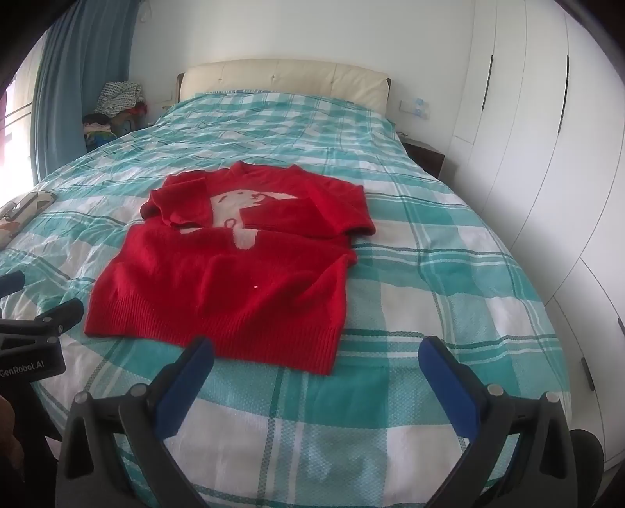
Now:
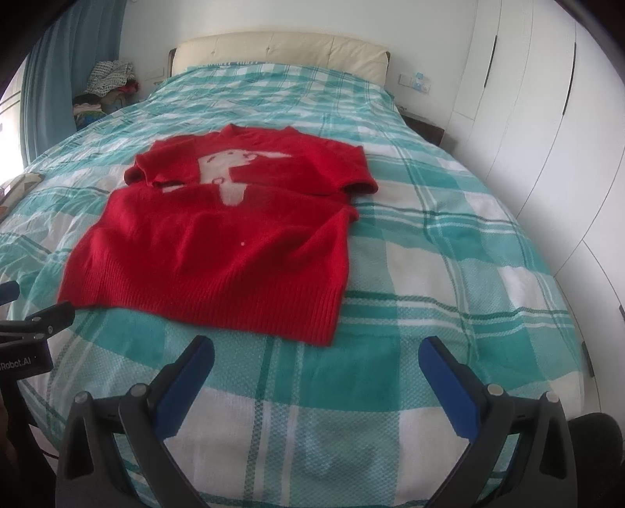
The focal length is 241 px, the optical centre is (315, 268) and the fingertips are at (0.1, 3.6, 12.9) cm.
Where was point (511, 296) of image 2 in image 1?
[497, 325]
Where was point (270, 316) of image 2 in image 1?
[280, 351]
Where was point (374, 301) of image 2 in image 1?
[368, 337]
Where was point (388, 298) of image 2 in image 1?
[380, 334]
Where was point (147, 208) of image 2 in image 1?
[166, 248]
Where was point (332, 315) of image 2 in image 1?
[331, 350]
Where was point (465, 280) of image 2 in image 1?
[453, 314]
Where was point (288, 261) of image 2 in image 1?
[294, 304]
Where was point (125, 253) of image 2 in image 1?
[149, 290]
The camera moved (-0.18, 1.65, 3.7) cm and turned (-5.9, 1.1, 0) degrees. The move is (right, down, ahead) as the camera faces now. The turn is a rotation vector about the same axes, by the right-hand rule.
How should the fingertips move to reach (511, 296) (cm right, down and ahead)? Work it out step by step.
Match in image 1: (497, 325)
Lens distortion: too large to triangulate
Depth ≈ 21.7 cm
Right of the camera ≈ 23.7 cm
Down from the camera ≈ 3.3 cm
Offset = (right, down, depth) - fingertips = (23.7, 3.3, 21.7) - (0.1, 3.6, 12.9) = (23.6, -0.3, 8.8) cm
Between the fingers? no
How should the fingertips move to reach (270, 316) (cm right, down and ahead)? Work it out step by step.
Match in image 1: (280, 351)
Lens distortion: small
Without the rotation = (280, 351) rotated by (5.9, -1.1, 0) degrees = (276, 324)
Shift in y = 324 - 316 = 8 px, too small to triangulate
Depth ≈ 17.4 cm
Right of the camera = (x - centre x) * depth / focal length = (270 - 315) * 17.4 / 241 = -3.2 cm
Down from the camera = (y - centre y) * depth / focal length = (316 - 268) * 17.4 / 241 = 3.5 cm
Offset = (right, down, depth) - fingertips = (-3.2, 3.5, 17.4) - (0.1, 3.6, 12.9) = (-3.3, -0.1, 4.5) cm
Between the fingers? no
